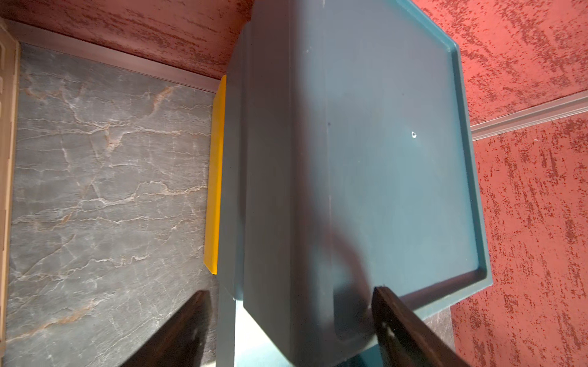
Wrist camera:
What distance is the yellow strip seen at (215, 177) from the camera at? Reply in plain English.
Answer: Roughly 0.231 m.
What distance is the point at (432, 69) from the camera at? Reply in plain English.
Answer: Roughly 0.167 m.
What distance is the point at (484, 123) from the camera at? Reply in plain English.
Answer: Roughly 0.538 m.
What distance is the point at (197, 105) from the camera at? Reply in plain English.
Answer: Roughly 0.285 m.
